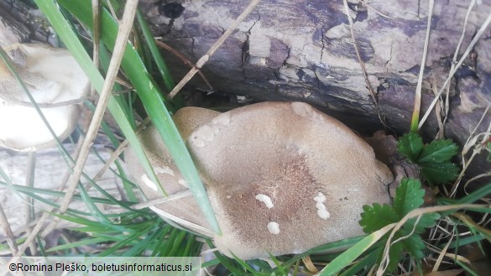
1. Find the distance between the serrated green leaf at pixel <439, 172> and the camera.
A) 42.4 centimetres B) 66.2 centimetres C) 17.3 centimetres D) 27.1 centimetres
D
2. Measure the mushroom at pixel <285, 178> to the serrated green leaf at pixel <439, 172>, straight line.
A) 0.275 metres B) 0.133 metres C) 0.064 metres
C
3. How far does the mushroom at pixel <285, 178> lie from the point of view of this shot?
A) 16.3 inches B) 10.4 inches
B
